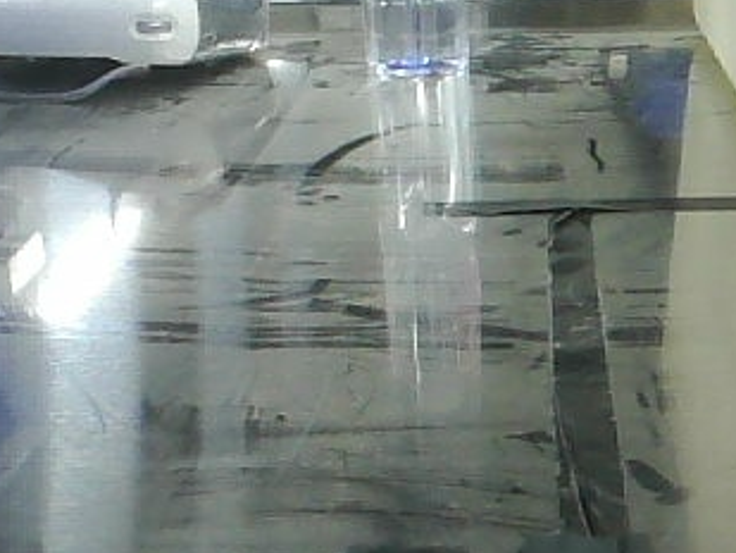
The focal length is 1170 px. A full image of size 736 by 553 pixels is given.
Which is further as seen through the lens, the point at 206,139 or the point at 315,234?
the point at 206,139

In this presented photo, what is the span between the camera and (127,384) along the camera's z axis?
1.134 ft

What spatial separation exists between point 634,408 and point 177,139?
0.333 meters

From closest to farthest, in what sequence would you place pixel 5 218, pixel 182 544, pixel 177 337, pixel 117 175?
pixel 182 544 → pixel 177 337 → pixel 5 218 → pixel 117 175

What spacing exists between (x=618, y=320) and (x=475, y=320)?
0.150 ft

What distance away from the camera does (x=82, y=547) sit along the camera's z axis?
0.271m

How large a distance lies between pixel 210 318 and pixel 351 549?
0.139 m

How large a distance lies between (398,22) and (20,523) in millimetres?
461

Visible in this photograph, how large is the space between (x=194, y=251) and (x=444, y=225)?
0.095m

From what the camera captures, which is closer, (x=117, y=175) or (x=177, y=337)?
(x=177, y=337)

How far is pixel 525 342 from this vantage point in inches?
14.03

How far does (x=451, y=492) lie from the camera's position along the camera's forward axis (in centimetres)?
28.2

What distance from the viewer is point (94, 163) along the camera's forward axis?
21.78 inches

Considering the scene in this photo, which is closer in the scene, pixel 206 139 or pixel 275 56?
pixel 206 139

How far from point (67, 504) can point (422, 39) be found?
1.484ft

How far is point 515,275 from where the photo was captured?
40.7 cm

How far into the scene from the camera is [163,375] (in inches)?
13.75

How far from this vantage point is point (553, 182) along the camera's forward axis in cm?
50.0

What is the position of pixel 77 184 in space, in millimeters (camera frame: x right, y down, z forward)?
(-123, -39, 523)

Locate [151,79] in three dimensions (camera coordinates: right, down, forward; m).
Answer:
(-0.124, -0.113, 0.705)

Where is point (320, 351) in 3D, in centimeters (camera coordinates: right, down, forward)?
(-1.4, 2.3, 35.8)

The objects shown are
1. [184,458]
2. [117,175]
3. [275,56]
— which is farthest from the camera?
[275,56]

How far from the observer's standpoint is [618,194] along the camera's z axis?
18.92 inches
